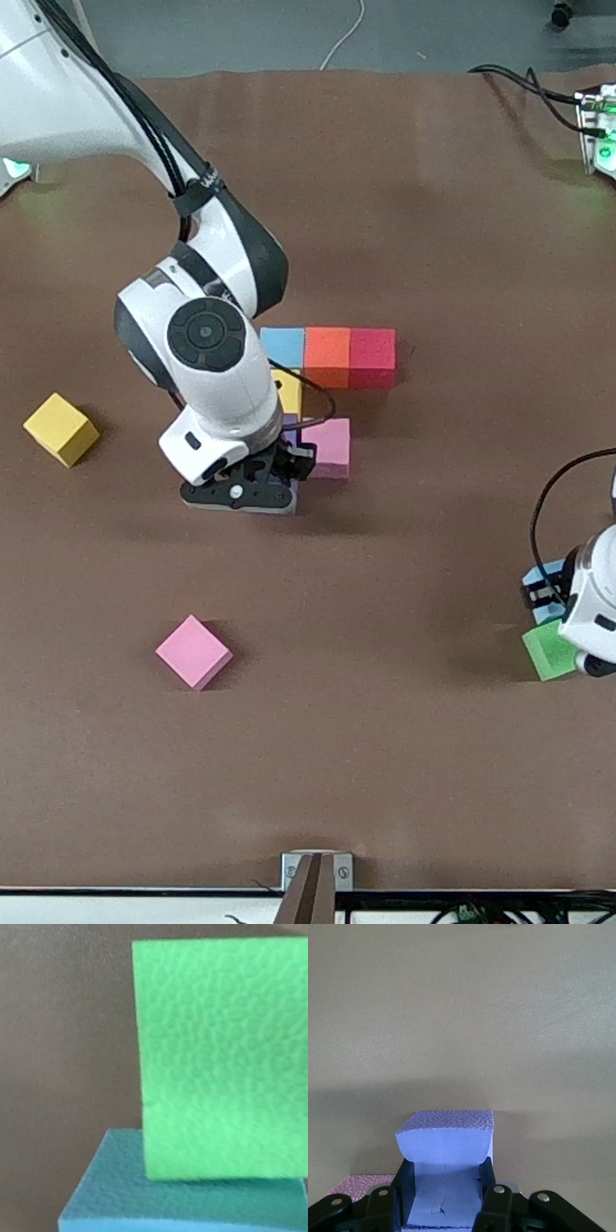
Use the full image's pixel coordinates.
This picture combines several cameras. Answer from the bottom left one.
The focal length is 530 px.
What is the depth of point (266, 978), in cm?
12.2
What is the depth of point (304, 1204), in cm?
13.2
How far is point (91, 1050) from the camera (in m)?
0.19
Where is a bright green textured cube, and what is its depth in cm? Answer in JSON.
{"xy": [262, 1057], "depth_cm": 12.7}
